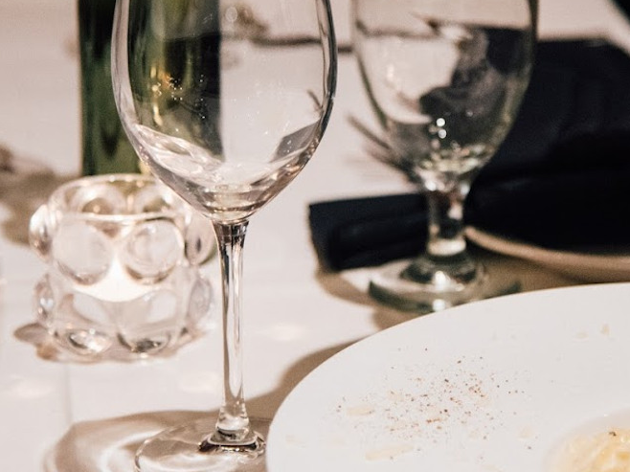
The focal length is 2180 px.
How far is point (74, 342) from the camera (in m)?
0.96
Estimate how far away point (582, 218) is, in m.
1.05
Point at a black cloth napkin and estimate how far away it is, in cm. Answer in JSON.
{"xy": [549, 168], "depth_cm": 107.1}
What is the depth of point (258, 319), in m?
1.00
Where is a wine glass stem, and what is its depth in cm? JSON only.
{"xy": [233, 341], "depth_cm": 86.4}
